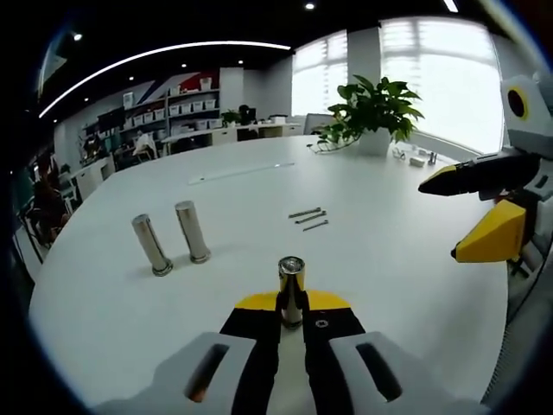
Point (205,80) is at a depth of 379 centimeters.
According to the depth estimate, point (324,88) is 296 centimeters from the camera.
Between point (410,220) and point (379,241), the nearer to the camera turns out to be point (379,241).
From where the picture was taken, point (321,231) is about 23 centimeters away.
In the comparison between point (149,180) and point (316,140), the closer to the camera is point (149,180).
